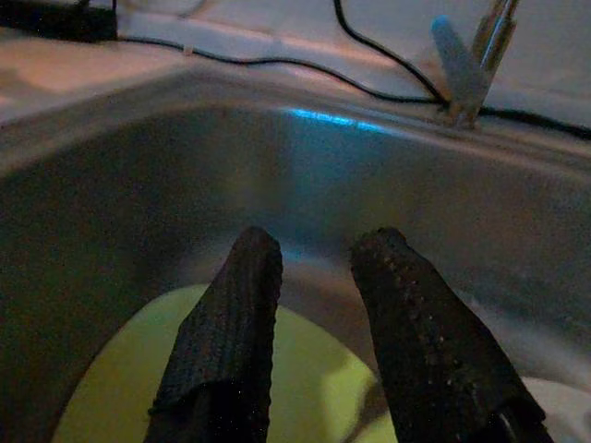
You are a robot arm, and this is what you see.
Input: Need to know how much deeper point x=288, y=60 is than point x=211, y=302. Roughly is fine.
Output: Point x=288, y=60 sits 33 cm further back.
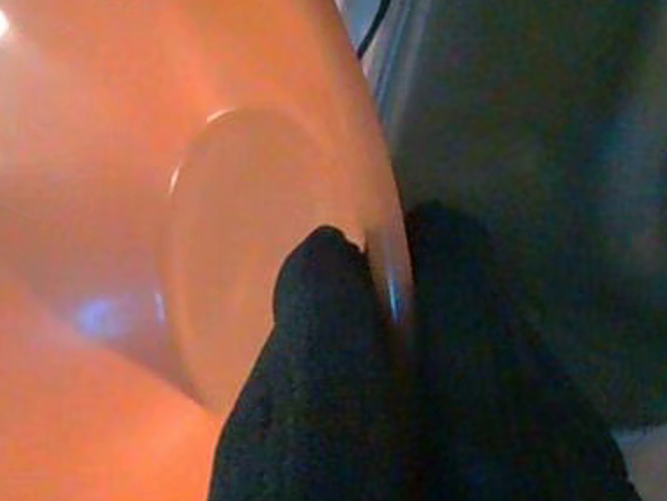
Input: Need to know how much deeper point x=521, y=115 is than point x=128, y=206. Roughly is fine.
Output: Point x=521, y=115 sits 21 cm further back.
